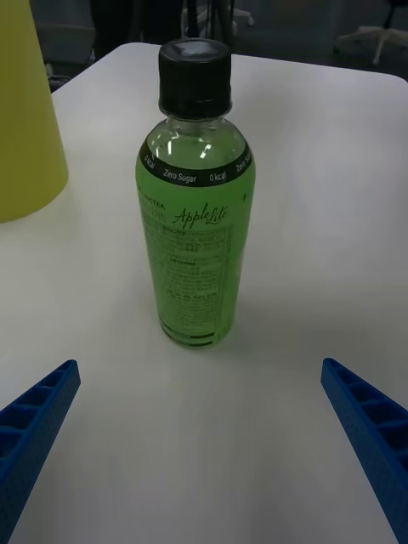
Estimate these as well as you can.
depth order the green bin vs the bottle - farther: the green bin
width across the bottle: 2.2 inches
